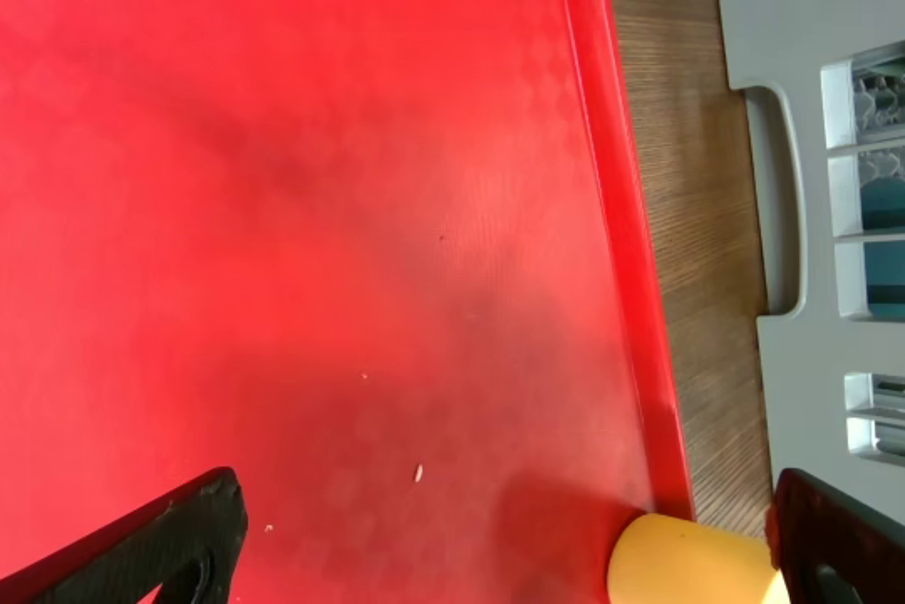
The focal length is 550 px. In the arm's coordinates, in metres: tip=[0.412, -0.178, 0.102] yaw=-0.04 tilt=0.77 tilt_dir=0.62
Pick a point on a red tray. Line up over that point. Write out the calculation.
Red tray: at (315, 274)
Going straight down, the gripper lands at: (307, 397)
Offset right in the picture ~ 0.002 m
Offset up in the picture ~ 0.042 m
Picture right, in the arm's axes = (cos(yaw), sin(yaw)) = (cos(-0.04), sin(-0.04)) = (0.999, -0.040)
Picture up, in the arm's axes = (-sin(yaw), cos(yaw)) = (0.040, 0.999)
Move = offset right * picture right + offset up * picture up = 0.002 * (0.999, -0.040) + 0.042 * (0.040, 0.999) = (0.004, 0.042) m
New position = tip + move = (0.412, -0.178) + (0.004, 0.042) = (0.416, -0.136) m
Distance to move = sqrt(0.004**2 + 0.042**2) = 0.042 m
Lined up before the move (within 0.02 m)? 0.042 >= 0.02, so no
